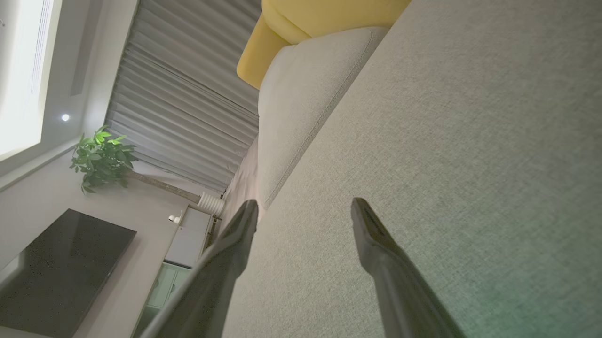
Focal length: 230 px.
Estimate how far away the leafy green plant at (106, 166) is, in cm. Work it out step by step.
True size ≈ 72.2 cm
Edges: (92, 136), (116, 185)
Apparent size = sqrt((116 - 92)^2 + (185 - 136)^2) = 55 px
Distance from the camera = focal length * true size / apparent size = 230 * 72.2 / 55 = 301.9 cm
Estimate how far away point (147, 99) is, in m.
3.303
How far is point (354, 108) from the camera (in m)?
0.305
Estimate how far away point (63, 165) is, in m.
2.783
